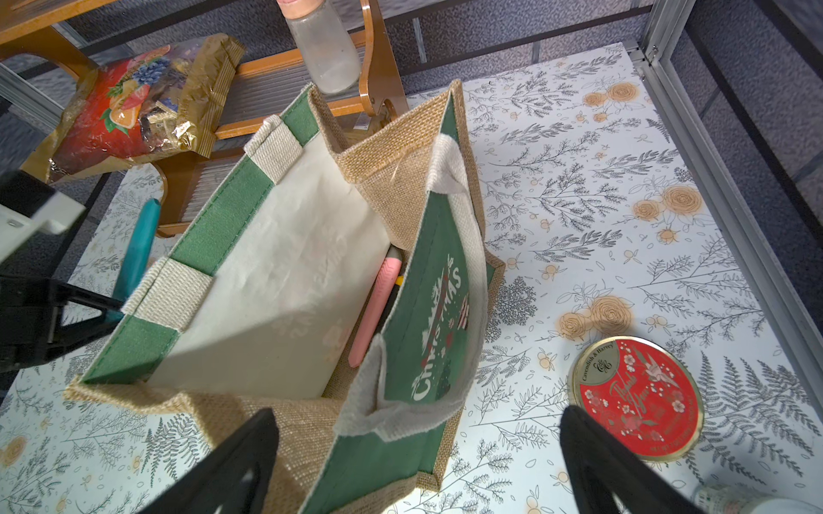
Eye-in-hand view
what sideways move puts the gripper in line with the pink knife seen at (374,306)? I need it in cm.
5.7 left
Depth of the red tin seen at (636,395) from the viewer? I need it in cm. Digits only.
26.3
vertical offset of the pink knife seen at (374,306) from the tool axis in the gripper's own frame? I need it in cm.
13.6 down
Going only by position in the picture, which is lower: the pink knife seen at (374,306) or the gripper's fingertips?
The gripper's fingertips
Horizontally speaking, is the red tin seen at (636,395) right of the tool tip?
Yes
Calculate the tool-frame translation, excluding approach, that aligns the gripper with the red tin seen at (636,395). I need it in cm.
20.0 right and 13.3 down
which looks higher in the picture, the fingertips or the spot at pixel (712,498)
The fingertips
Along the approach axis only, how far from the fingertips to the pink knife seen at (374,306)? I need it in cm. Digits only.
25.4
